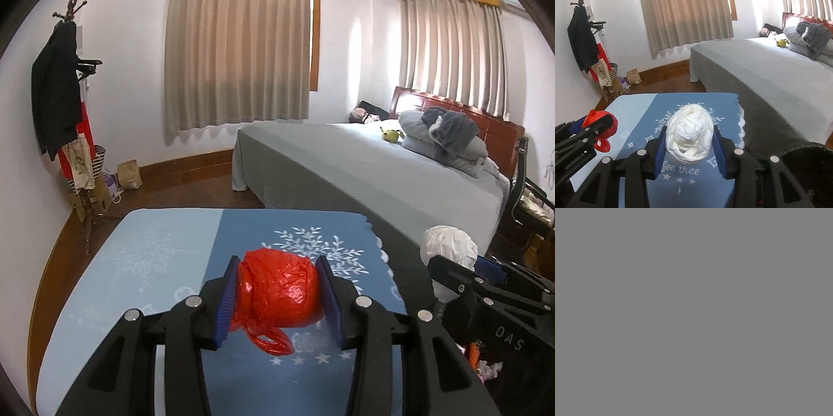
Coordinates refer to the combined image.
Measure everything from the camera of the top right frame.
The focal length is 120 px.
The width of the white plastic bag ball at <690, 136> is 41mm.
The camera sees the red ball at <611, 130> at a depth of 149mm.
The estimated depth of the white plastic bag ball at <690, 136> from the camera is 97mm.
